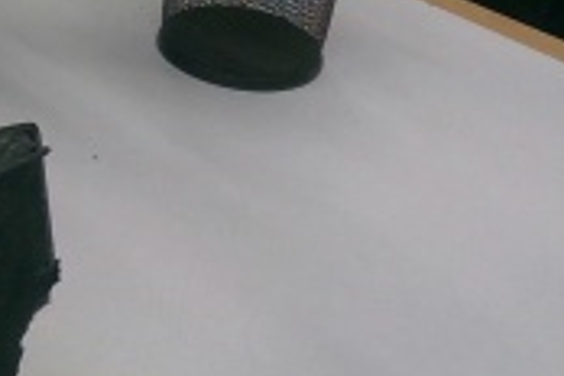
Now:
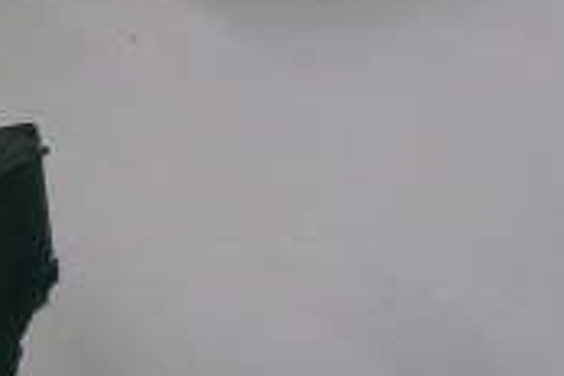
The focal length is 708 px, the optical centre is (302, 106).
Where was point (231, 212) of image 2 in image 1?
[186, 321]
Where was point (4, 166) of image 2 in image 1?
on the gripper
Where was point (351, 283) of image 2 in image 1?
out of view
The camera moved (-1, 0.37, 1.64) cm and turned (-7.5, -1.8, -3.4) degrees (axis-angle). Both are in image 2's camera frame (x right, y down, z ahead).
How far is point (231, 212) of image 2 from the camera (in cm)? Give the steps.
Same point in image 1: (186, 321)
Lens distortion: small
With the camera's turn undone = (186, 321) rotated by (7.5, 1.8, 3.4) degrees = (202, 216)
Disparity in x = 202 - 231 = -29 px
Pixels from centre = 202 - 302 = -100 px
Depth = (focal length * move right - pixels from centre * move ahead) / disparity = (708 * (-1) - (-100) * 1.64) / (-29) = (-708 - (-164)) / (-29) = -544 / (-29) = 18.8 cm
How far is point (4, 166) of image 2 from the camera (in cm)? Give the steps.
Same point in image 1: it moves with the camera, so can't triangulate
Depth ~ 7.5 cm
